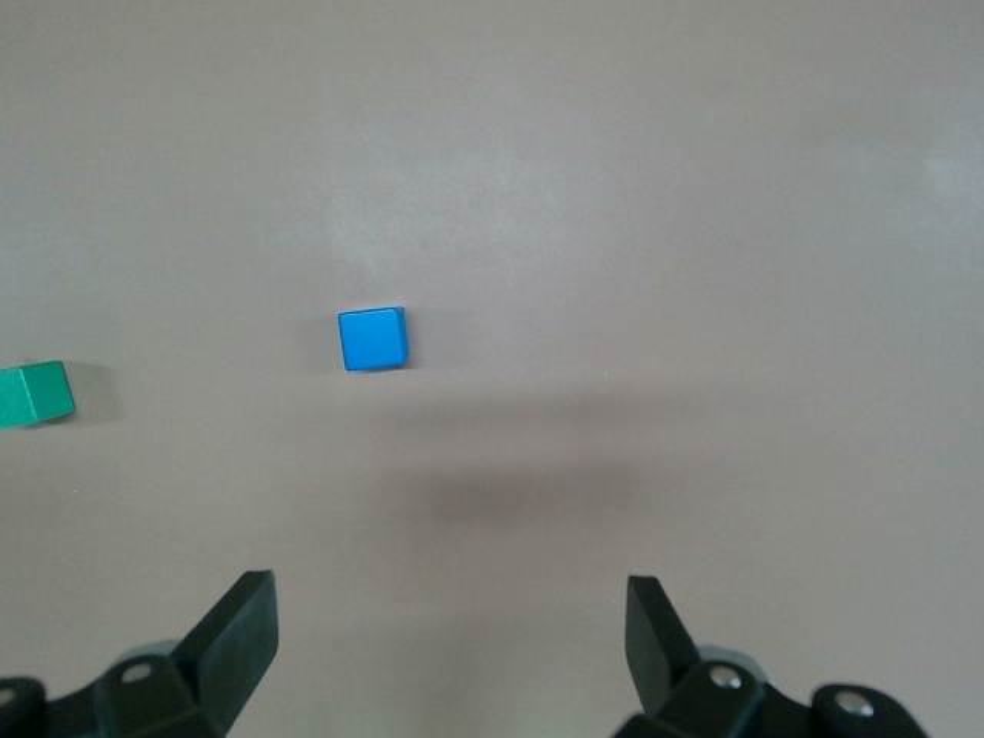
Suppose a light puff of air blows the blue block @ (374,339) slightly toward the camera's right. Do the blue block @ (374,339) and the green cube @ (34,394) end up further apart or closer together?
further apart

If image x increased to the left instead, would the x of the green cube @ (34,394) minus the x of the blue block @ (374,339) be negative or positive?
positive

